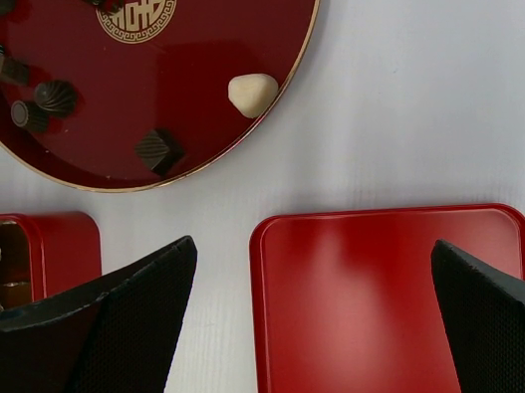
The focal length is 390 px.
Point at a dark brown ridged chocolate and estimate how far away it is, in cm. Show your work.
Location: (159, 150)
Edge pixels: (144, 136), (173, 164)
Span in pixels = √((173 − 144)² + (164 − 136)²) = 40 px
Real span ≈ 2.8 cm
Distance = focal length × real span / span in pixels = 390 × 2.8 / 40 = 27.3 cm
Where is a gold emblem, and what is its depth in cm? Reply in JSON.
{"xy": [145, 14], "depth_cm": 29.4}
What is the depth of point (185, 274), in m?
0.14
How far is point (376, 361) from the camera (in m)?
0.27
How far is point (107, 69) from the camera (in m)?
0.30
